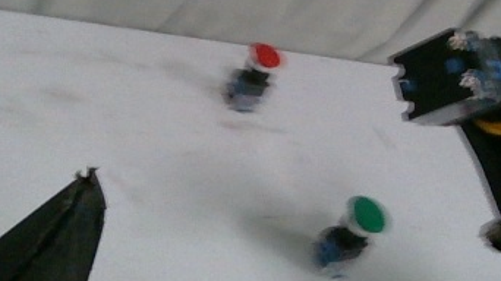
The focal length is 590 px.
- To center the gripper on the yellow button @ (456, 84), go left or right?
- It's right for the yellow button @ (456, 84).
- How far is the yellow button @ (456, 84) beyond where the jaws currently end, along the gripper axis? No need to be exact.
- Approx. 6 inches.
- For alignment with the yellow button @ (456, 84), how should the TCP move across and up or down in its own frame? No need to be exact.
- Shift 3 inches to the right and 3 inches down.
